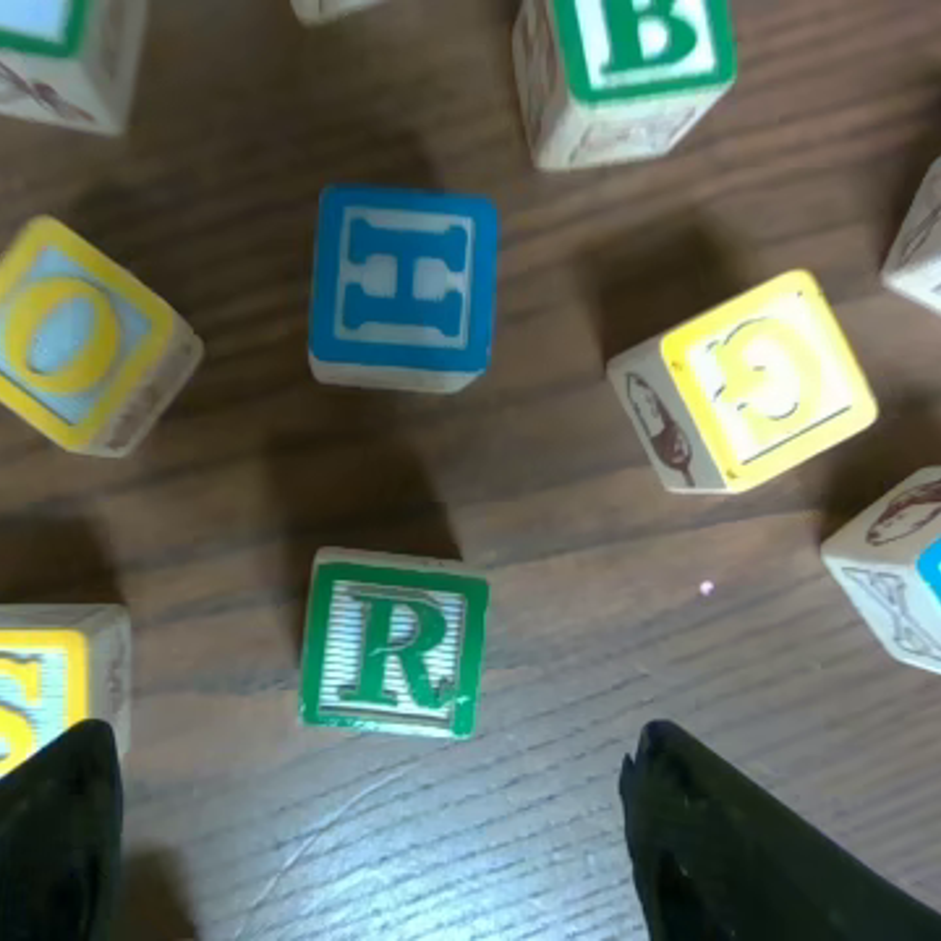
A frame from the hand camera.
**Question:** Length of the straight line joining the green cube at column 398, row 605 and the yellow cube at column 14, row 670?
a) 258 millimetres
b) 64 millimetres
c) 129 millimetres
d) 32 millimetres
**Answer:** b

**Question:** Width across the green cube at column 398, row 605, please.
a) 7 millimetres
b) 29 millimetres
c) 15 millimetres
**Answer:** b

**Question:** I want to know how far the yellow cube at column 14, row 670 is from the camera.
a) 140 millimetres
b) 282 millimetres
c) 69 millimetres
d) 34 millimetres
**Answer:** a

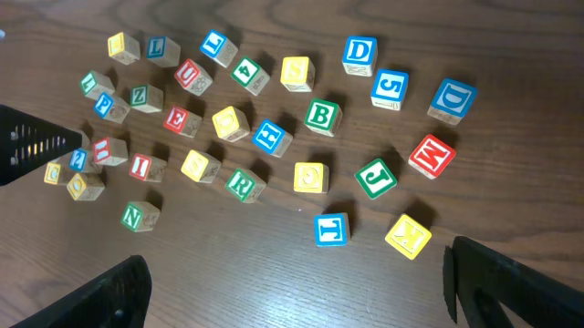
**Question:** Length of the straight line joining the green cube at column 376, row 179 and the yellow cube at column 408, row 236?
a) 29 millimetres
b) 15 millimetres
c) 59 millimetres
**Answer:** c

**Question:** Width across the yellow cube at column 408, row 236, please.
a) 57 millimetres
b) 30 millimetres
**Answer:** b

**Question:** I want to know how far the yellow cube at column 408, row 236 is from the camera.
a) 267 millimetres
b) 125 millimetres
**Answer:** a

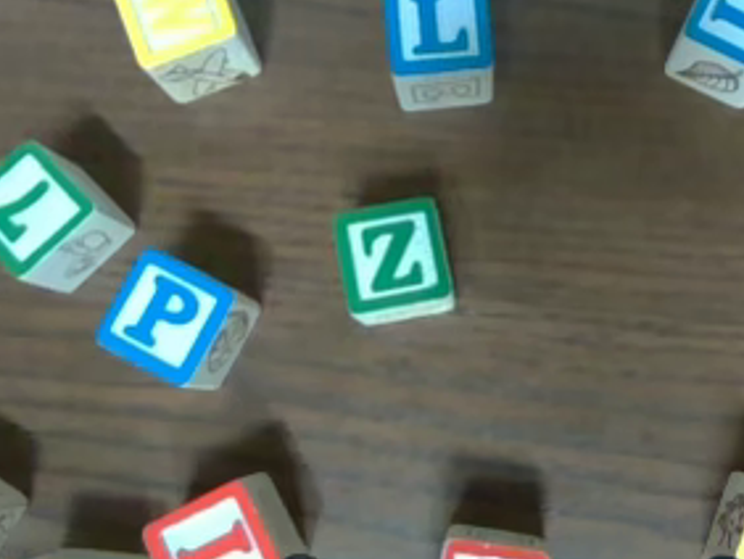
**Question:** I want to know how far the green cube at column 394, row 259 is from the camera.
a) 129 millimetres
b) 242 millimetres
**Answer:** b

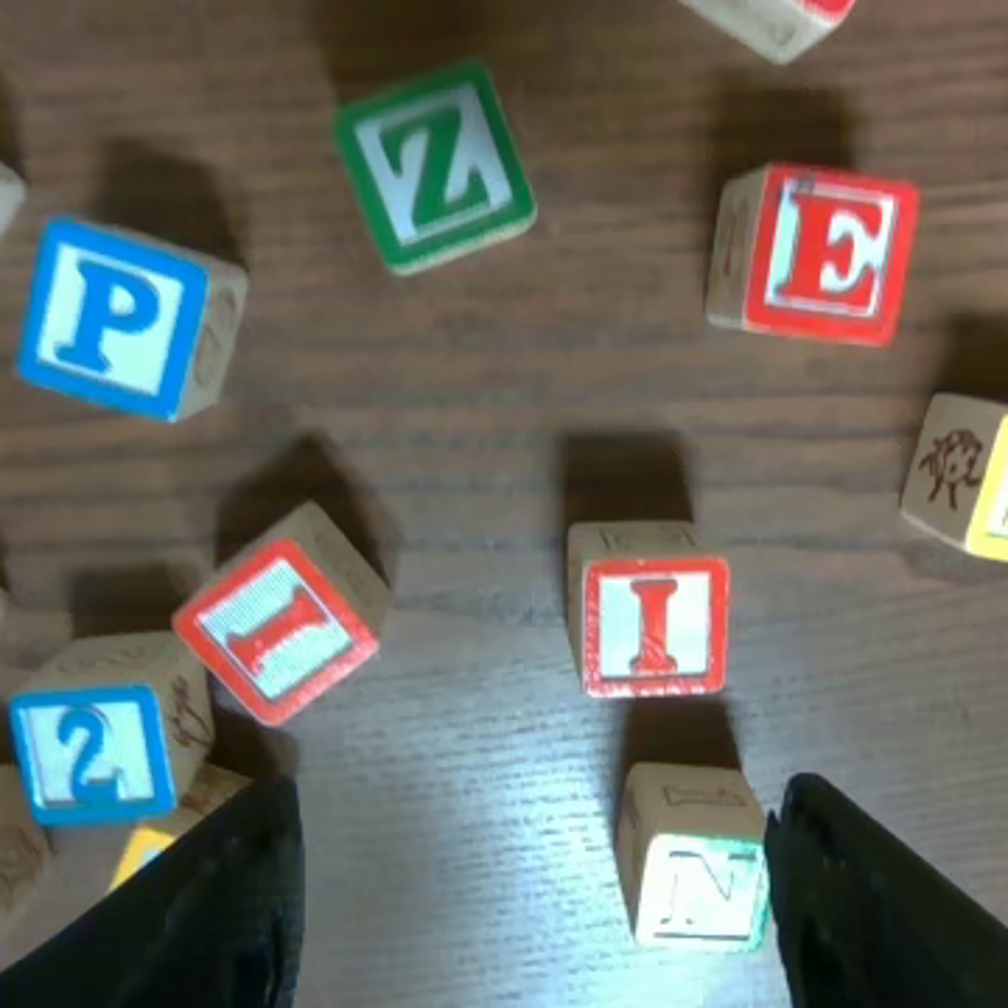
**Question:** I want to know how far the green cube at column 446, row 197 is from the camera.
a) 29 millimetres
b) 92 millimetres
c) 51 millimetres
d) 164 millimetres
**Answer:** d

